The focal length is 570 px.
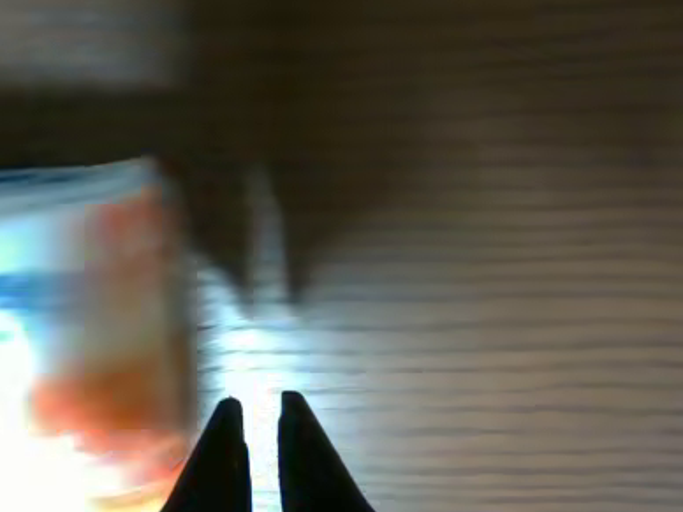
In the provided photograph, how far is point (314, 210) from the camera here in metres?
0.105

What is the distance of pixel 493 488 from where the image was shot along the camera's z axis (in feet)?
0.454

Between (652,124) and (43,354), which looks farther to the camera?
(652,124)

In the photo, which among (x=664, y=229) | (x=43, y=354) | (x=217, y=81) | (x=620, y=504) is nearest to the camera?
(x=43, y=354)

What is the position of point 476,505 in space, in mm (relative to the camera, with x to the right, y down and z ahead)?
(30, 58, 140)

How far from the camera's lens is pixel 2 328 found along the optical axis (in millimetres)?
70

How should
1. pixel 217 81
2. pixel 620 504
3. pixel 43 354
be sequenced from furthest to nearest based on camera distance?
pixel 620 504, pixel 217 81, pixel 43 354

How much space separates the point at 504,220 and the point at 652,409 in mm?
58

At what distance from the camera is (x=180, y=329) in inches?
4.37

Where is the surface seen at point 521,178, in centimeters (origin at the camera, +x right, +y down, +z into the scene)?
(3.2, -1.4, 10.9)

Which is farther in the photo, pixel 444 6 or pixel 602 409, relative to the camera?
pixel 602 409

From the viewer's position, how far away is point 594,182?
111 mm

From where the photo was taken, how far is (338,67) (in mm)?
96

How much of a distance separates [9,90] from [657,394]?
0.142 meters

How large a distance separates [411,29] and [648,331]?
0.078m

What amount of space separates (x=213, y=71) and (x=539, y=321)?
3.14 inches

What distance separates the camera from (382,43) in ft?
0.314

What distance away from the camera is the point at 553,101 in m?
0.104

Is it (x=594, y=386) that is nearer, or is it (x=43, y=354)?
(x=43, y=354)

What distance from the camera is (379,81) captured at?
0.098 m

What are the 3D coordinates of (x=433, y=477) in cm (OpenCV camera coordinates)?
(2.0, 5.0, 13.5)

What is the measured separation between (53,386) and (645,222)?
0.352 ft

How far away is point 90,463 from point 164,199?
46mm
